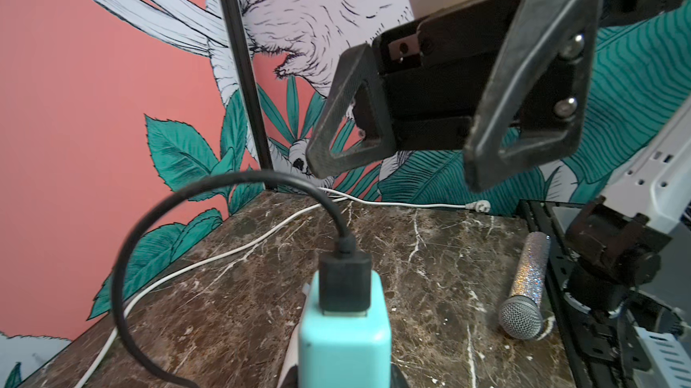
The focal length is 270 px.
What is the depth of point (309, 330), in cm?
7.3
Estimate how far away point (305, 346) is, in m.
0.072
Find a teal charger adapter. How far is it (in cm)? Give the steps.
Pixel: (343, 343)
Edge pixels: (298, 362), (390, 361)
Span in pixels = √((390 − 298)² + (362 − 361)²) = 92 px
Actual span ≈ 2.5 cm
Depth = focal length × actual span / span in pixels = 270 × 2.5 / 92 = 7.3 cm
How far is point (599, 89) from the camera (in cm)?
52.1
